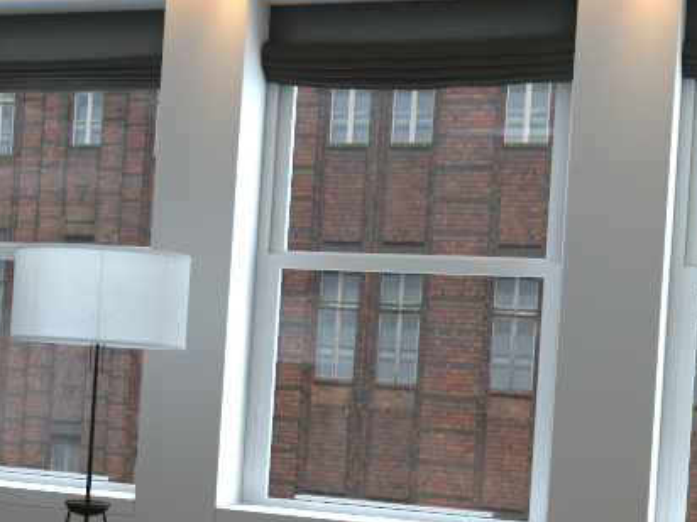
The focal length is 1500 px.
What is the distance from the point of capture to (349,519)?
650 cm

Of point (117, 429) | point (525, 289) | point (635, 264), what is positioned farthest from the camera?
point (117, 429)

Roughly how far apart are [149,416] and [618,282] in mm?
2130

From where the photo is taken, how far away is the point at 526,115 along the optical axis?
22.2 ft

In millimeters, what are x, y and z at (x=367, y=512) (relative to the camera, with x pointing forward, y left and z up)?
(6753, -88, -1135)

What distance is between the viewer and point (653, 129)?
6249mm

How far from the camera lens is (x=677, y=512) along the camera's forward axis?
6397mm

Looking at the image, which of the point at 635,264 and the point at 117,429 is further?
the point at 117,429

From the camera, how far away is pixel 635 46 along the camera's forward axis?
6.30 metres

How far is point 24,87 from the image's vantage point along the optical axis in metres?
7.38

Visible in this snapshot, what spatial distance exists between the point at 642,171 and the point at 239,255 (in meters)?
1.78

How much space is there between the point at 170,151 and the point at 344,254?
3.04 feet

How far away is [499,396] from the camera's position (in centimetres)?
665

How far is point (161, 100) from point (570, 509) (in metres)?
2.56

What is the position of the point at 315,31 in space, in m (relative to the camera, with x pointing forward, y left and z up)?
(6.99, 0.16, 1.05)

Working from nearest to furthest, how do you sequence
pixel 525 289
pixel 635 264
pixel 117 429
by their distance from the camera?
pixel 635 264
pixel 525 289
pixel 117 429

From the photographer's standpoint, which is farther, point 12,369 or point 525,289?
point 12,369

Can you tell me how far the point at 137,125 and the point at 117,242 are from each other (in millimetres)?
575

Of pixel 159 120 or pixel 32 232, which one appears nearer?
pixel 159 120

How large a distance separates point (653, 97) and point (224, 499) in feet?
8.24

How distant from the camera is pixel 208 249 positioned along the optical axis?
672 cm

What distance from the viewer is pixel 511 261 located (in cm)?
672

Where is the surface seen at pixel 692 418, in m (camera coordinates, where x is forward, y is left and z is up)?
(6.42, -1.42, -0.66)
